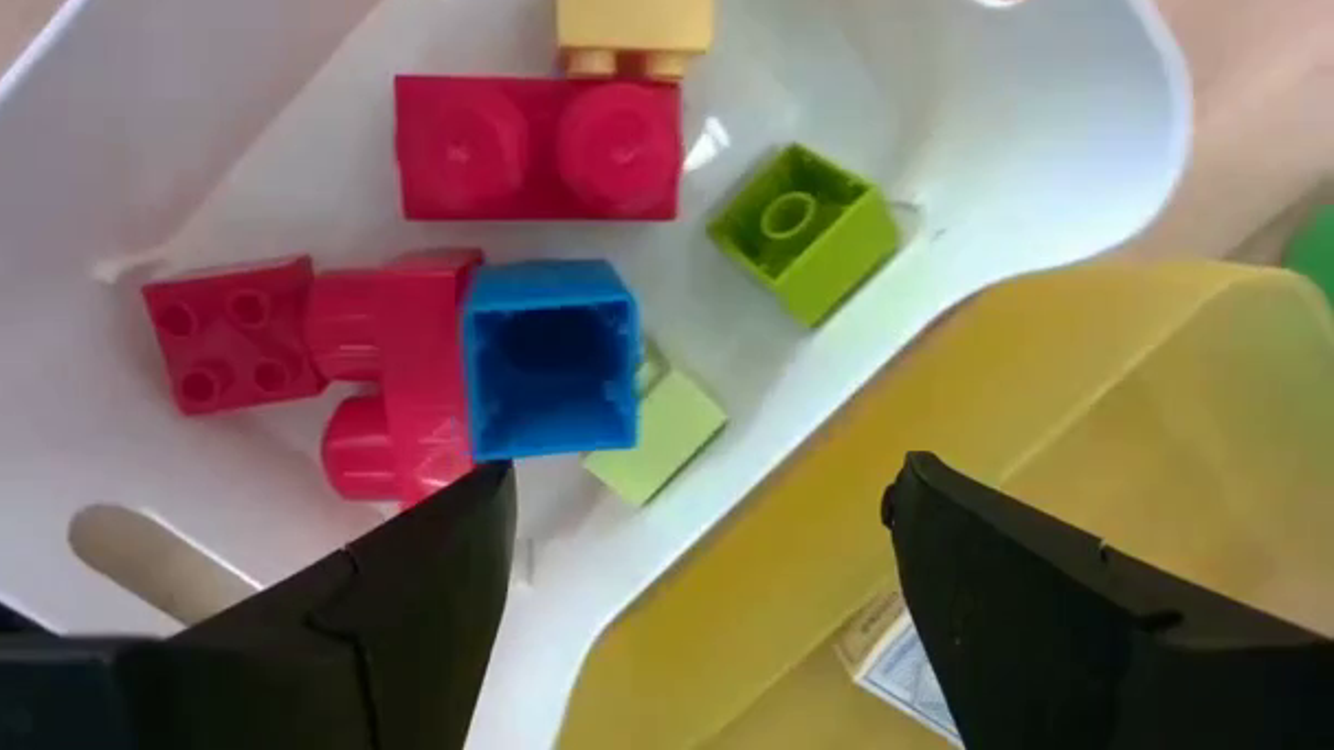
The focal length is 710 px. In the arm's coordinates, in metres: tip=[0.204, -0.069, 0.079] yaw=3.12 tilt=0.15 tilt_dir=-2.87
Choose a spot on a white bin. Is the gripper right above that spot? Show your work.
White bin: at (1073, 111)
Where the gripper would land: (641, 357)
Gap right in the picture: about 0.078 m
Gap up in the picture: about 0.056 m
Picture right, in the arm's axes = (cos(yaw), sin(yaw)) = (cos(3.12), sin(3.12)) = (-1.000, 0.022)
Picture up, in the arm's axes = (-sin(yaw), cos(yaw)) = (-0.022, -1.000)
Move = gap right * picture right + gap up * picture up = 0.078 * (-1.000, 0.022) + 0.056 * (-0.022, -1.000) = (-0.079, -0.054) m
New position = tip + move = (0.204, -0.069) + (-0.079, -0.054) = (0.125, -0.123) m
Distance to move = sqrt((-0.079)^2 + (-0.054)^2) = 0.096 m
Lined up (within 0.02 m)? 0.096 >= 0.02, so no
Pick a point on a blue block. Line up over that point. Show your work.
Blue block: at (554, 359)
Where the gripper would land: (641, 357)
Gap right in the picture: about -0.021 m
Gap up in the picture: about 0.005 m
Picture right, in the arm's axes = (cos(yaw), sin(yaw)) = (cos(3.12), sin(3.12)) = (-1.000, 0.022)
Picture up, in the arm's axes = (-sin(yaw), cos(yaw)) = (-0.022, -1.000)
Move = gap right * picture right + gap up * picture up = -0.021 * (-1.000, 0.022) + 0.005 * (-0.022, -1.000) = (0.021, -0.005) m
New position = tip + move = (0.204, -0.069) + (0.021, -0.005) = (0.225, -0.074) m
Distance to move = sqrt(0.021^2 + (-0.005)^2) = 0.022 m
Lined up before moving (within 0.02 m)? 0.022 >= 0.02, so no
